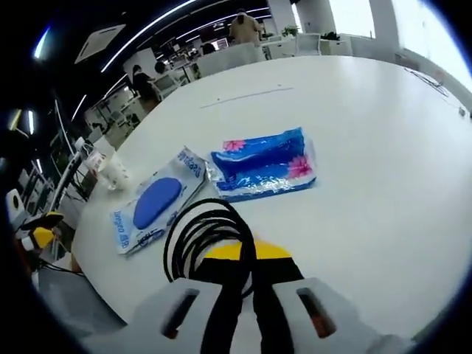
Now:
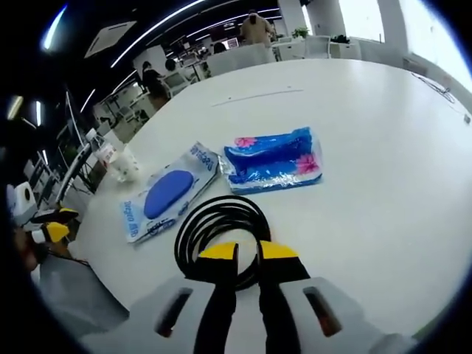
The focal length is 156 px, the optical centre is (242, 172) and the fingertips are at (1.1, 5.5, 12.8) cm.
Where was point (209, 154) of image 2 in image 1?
[196, 160]
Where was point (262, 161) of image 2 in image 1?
[251, 165]
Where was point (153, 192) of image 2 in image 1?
[141, 201]
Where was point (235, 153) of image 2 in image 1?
[223, 158]
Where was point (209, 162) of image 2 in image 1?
[197, 168]
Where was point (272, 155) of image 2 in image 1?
[262, 159]
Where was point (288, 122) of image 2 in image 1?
[279, 121]
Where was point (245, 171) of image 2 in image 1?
[234, 177]
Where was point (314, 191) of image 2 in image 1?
[307, 194]
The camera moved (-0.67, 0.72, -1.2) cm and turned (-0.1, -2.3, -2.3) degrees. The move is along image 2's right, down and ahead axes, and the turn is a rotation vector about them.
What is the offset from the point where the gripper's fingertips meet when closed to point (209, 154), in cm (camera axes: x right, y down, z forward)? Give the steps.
Match in image 1: (196, 160)
Lens distortion: small
Without the rotation = (196, 160) rotated by (0.1, 2.3, 2.3) degrees = (203, 158)
Parallax in x = 203 - 209 = -6 px, too small to triangulate
Estimated depth ≈ 24.6 cm
Right of the camera ≈ -5.4 cm
Down from the camera ≈ -3.0 cm
From the fingertips = (right, down, depth) - fingertips = (-5.4, -3.0, 24.6) - (1.1, 5.5, 12.8) = (-6.5, -8.5, 11.8) cm
Is that point where the fingertips would close? no
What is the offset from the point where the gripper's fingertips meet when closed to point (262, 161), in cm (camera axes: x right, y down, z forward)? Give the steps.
Match in image 1: (251, 165)
Lens distortion: small
Without the rotation = (251, 165) rotated by (0.1, 2.3, 2.3) degrees = (258, 165)
Parallax in x = 258 - 262 = -4 px, too small to triangulate
Estimated depth ≈ 21.4 cm
Right of the camera = (x - centre x) * depth / focal length = (262 - 242) * 21.4 / 156 = 2.7 cm
Down from the camera = (y - centre y) * depth / focal length = (161 - 172) * 21.4 / 156 = -1.5 cm
From the fingertips = (right, down, depth) - fingertips = (2.7, -1.5, 21.4) - (1.1, 5.5, 12.8) = (1.6, -7.0, 8.6) cm
Is that point where the fingertips would close? no
